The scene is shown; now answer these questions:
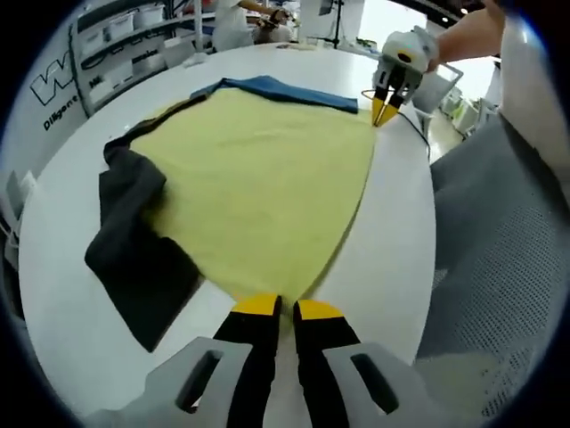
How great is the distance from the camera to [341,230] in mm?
159

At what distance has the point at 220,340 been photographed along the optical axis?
6.0 cm

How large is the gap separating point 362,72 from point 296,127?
0.650 m

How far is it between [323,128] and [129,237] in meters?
0.266

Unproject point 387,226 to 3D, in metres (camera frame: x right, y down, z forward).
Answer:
(0.096, 0.012, 0.167)

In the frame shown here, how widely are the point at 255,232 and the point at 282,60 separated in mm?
776

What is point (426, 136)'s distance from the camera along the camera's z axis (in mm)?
737

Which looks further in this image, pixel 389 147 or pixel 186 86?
pixel 186 86

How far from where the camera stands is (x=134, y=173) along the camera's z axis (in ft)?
0.541

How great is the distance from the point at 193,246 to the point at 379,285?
15.6 cm

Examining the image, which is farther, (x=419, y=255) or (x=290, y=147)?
(x=290, y=147)

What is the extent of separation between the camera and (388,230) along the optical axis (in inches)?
6.45

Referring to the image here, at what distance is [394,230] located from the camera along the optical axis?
0.538ft

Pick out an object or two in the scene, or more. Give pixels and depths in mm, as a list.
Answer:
- dark grey sleeve [134, 259]: 114 mm
- white round desk [404, 232]: 164 mm
- blue sleeve [285, 89]: 314 mm
- garment [266, 178]: 187 mm

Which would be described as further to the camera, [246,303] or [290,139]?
[290,139]

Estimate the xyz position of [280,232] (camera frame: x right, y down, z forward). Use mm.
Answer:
(-6, 15, 154)

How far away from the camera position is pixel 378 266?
0.143m

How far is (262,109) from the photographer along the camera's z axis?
27.8cm
